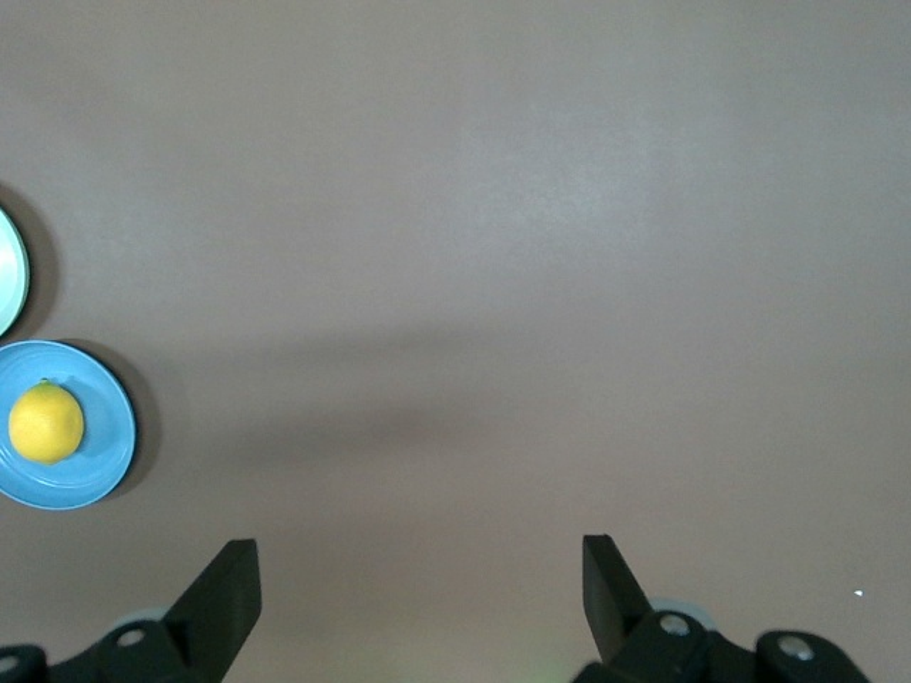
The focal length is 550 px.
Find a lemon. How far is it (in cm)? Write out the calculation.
Position in the image: (46, 416)
Endpoints: (19, 399), (73, 452)
Size in pixels = sqrt((73 - 19)**2 + (452 - 399)**2) = 76 px
Physical size ~ 7.6 cm
Depth = focal length * physical size / size in pixels = 550 * 7.6 / 76 = 55.0 cm
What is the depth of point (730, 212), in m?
0.575
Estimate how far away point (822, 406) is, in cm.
60.3
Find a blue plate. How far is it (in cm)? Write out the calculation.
Position in the image: (80, 480)
Endpoints: (68, 346), (68, 508)
Size in pixels = 508 - 346 = 162 px
Physical size ~ 19.0 cm
Depth = focal length * physical size / size in pixels = 550 * 19.0 / 162 = 64.5 cm
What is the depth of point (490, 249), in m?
0.590
